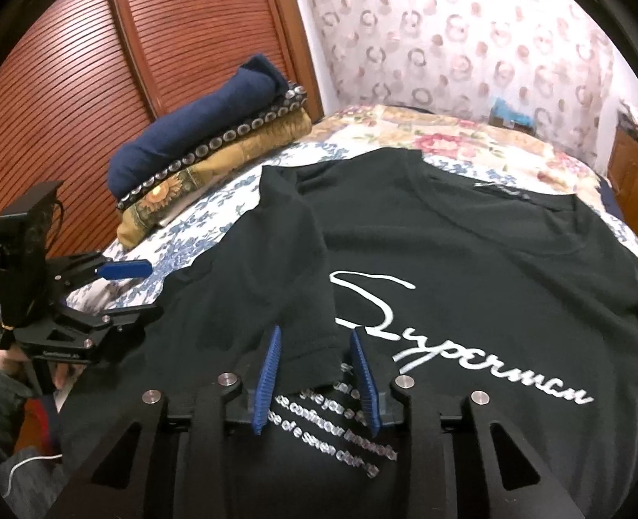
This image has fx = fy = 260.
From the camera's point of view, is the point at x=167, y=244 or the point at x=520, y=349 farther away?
point at x=167, y=244
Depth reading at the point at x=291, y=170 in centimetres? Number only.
25.7
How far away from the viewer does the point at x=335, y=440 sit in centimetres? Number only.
10.2
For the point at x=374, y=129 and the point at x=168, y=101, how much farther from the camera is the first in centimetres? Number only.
38.7
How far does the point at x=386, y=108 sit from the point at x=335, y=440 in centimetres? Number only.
140.0
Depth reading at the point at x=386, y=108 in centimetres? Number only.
113.9
